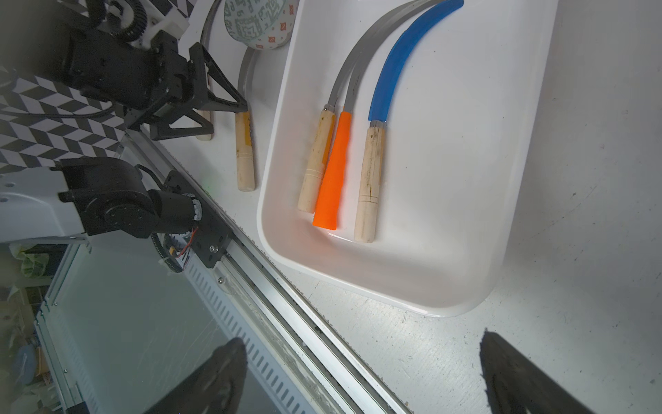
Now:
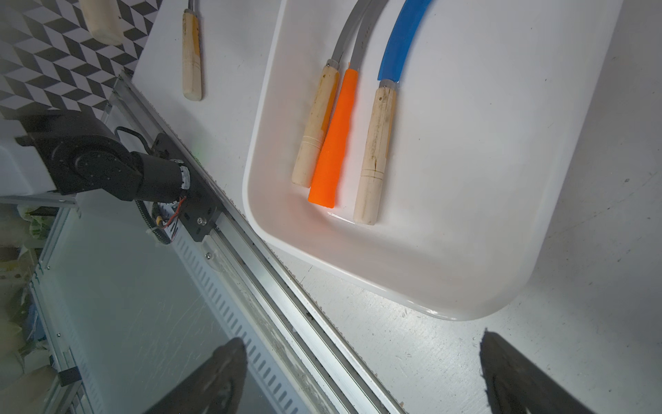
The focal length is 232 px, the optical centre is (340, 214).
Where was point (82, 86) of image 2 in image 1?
[98, 131]
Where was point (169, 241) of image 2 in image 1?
[181, 270]
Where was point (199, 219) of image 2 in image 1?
[211, 247]
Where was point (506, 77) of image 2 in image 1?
[471, 116]
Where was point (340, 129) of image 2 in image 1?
[338, 161]
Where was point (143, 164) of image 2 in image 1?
[161, 203]
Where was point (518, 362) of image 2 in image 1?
on the gripper
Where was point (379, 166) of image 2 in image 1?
[373, 192]
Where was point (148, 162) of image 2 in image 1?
[164, 199]
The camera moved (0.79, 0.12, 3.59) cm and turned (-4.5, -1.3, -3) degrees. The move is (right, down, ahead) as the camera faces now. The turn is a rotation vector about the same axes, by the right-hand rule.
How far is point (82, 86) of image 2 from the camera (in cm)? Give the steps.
Same point in image 1: (98, 131)
Lens distortion: small, but non-square pixels can throw off triangulation
Depth ≈ 43.8 cm
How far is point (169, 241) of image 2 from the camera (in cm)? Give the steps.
Same point in image 1: (181, 270)
Lens distortion: small
With the camera's turn undone = (181, 270) rotated by (4.5, 1.3, 3) degrees = (189, 242)
Shift in x = 189 - 169 = 20 px
Pixels from centre = 189 - 340 = -151 px
Depth = (focal length × move right - pixels from centre × move ahead) / shift = (232 × 0.79 - (-151) × 3.59) / 20 = (183.28 - (-542.09)) / 20 = 725.37 / 20 = 36.3 cm
